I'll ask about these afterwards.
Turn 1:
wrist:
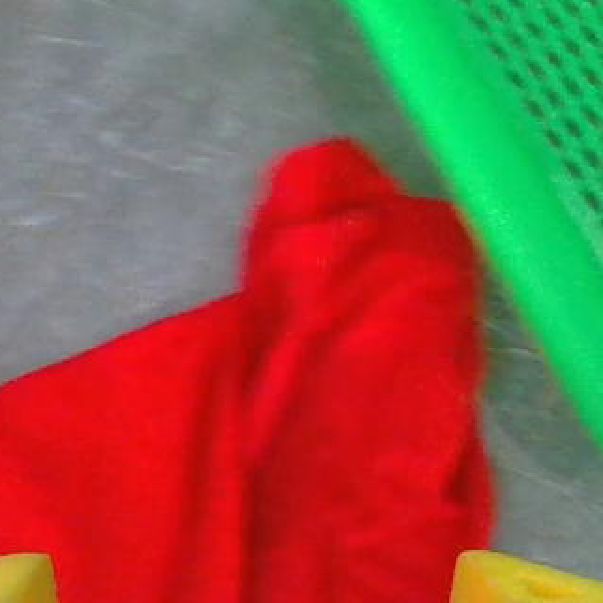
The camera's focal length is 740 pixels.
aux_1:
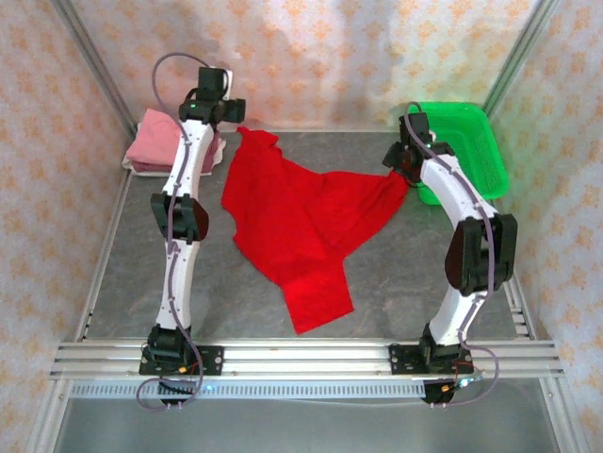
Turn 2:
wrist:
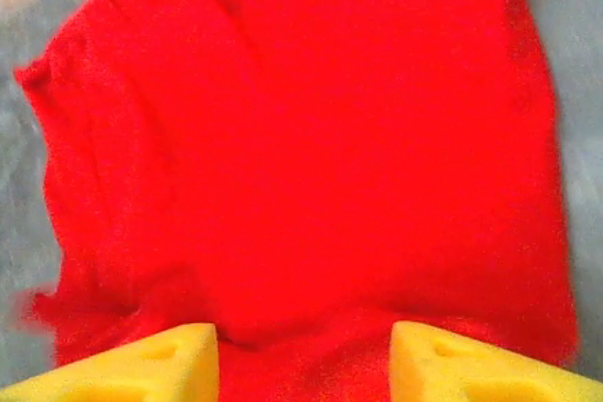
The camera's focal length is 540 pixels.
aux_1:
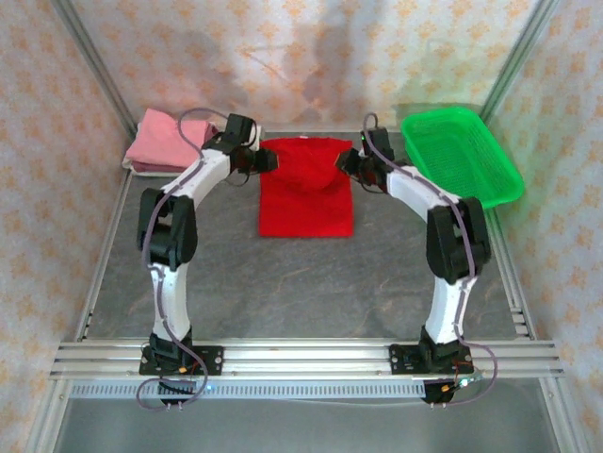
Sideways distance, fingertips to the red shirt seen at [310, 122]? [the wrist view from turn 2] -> 0.3 cm right
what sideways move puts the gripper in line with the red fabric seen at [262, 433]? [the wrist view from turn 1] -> 0.4 cm right
